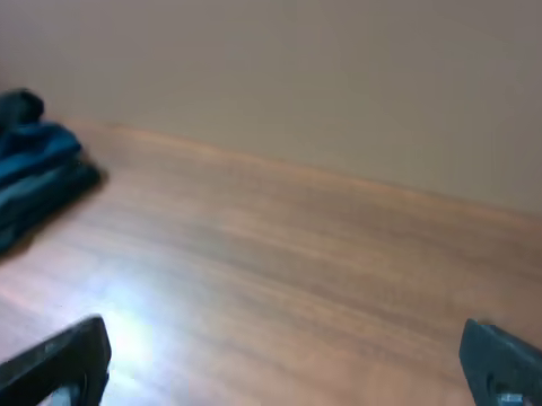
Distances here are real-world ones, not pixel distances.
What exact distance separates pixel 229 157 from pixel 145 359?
36.5 centimetres

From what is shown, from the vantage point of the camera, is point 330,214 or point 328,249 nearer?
point 328,249

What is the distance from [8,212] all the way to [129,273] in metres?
0.210

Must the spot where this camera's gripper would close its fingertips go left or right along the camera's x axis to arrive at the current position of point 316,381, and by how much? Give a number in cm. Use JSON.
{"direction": "right", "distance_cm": 4.2}

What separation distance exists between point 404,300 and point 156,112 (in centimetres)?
54.3

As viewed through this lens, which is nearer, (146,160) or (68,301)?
(68,301)

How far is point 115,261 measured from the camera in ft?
1.712

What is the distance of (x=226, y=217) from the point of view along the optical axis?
561mm

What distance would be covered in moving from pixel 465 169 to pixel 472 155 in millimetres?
28

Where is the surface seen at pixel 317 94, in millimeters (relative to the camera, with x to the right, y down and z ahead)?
(67, -155, 518)

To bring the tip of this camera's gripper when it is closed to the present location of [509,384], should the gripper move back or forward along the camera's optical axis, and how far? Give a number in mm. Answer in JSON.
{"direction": "back", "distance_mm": 21}

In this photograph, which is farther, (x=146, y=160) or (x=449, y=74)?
(x=146, y=160)

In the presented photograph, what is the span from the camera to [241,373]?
0.394 meters

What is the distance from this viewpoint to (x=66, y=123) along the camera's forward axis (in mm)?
806

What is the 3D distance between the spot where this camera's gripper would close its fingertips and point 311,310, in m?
0.356

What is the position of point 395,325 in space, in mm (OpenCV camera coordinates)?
(143, 140, 411)

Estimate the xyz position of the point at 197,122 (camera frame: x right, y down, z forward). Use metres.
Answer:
(-0.132, -0.146, 0.671)

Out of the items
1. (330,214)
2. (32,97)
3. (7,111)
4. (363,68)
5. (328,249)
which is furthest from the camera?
(32,97)

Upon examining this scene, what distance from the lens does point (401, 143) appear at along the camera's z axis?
51.6 cm

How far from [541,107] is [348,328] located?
0.338 meters

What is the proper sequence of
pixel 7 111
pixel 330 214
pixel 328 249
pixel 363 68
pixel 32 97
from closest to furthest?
pixel 363 68 → pixel 328 249 → pixel 330 214 → pixel 7 111 → pixel 32 97

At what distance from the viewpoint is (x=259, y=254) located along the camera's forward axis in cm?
50.5

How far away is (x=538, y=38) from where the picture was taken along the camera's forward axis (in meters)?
0.355

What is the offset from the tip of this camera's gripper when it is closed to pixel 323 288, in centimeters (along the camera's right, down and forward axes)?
(6.1, 7.2, 36.1)

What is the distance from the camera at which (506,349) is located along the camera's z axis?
0.242ft

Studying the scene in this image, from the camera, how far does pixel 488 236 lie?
48.3 cm

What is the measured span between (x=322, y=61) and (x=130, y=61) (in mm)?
345
